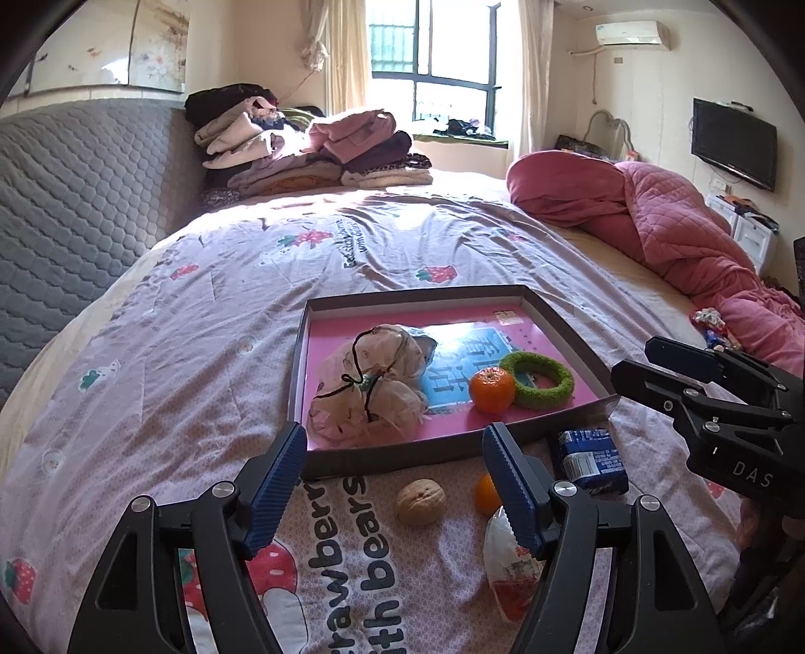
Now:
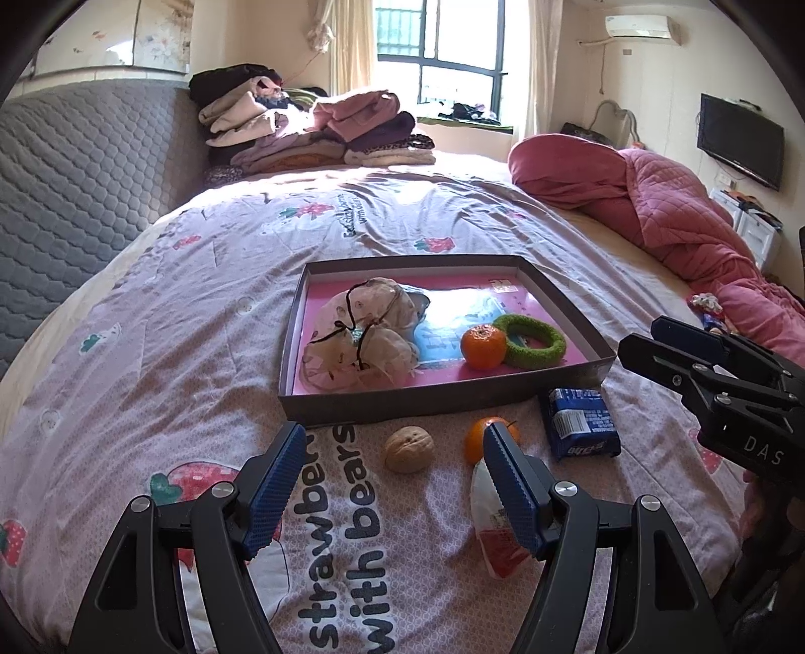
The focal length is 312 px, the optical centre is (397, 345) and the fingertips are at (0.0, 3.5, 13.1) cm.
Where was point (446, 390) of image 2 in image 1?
[456, 441]
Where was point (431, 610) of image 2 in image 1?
[446, 652]
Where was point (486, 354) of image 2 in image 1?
[495, 399]
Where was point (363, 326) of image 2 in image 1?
[370, 376]
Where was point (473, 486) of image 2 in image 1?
[487, 541]
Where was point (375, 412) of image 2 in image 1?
[385, 464]
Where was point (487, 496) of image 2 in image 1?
[501, 551]
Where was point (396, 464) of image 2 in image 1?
[409, 518]
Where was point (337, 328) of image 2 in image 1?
[344, 383]
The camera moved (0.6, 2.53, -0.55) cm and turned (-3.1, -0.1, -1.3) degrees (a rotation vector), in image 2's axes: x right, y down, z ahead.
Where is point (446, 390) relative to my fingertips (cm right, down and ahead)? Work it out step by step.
Same point in image 1: (456, 441)
Lens distortion: too large to triangulate
Depth by eye ~ 22.3 cm
Right of the camera = (x - centre x) * depth / focal length = (446 - 397) * 22.3 / 312 = 3.5 cm
Down from the camera = (y - centre y) * depth / focal length = (390 - 345) * 22.3 / 312 = 3.2 cm
From the fingertips = (right, down, depth) - fingertips = (3.5, 3.2, 22.3) - (0.0, 3.5, 13.1) = (3.5, -0.3, 9.2) cm
Is that point where the fingertips would close? no
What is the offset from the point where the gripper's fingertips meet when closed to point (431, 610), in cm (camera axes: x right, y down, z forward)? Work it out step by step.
Same point in image 1: (446, 652)
Lens distortion: too large to triangulate
Depth by eye ~ 12.8 cm
Right of the camera ~ 1.9 cm
Down from the camera ~ 15.1 cm
From the fingertips = (right, down, depth) - fingertips = (1.9, 15.1, 12.8) - (0.0, 3.5, 13.1) = (1.9, 11.6, -0.3) cm
Is that point where the fingertips would close? no
